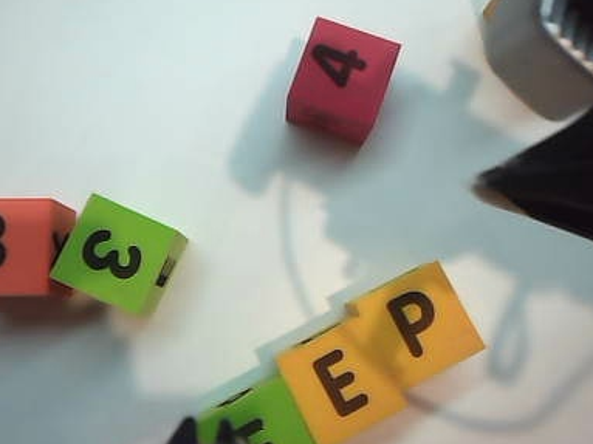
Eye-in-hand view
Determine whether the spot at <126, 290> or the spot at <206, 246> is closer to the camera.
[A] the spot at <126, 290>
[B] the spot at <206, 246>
A
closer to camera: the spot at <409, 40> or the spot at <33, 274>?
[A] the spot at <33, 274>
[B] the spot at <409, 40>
A
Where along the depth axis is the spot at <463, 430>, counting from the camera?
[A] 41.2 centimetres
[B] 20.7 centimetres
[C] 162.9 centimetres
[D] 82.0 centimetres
A
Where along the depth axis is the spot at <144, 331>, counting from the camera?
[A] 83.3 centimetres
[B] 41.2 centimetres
B
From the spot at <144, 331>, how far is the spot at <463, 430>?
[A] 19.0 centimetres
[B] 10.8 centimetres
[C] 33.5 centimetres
A
